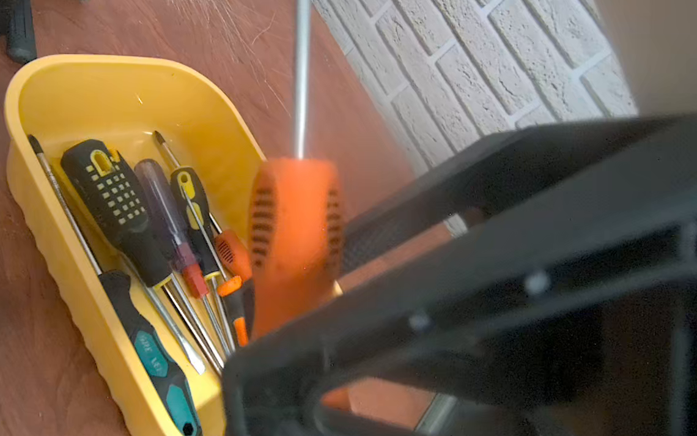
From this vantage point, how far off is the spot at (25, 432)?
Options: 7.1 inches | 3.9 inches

7.1 inches

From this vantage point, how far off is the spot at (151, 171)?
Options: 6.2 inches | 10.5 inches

10.5 inches

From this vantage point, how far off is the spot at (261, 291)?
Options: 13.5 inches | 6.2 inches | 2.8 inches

2.8 inches

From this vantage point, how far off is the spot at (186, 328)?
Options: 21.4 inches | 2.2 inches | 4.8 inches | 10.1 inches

10.1 inches

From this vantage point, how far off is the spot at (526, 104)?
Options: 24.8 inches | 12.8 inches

24.8 inches

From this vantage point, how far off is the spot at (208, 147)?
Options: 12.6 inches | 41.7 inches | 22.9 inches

12.6 inches

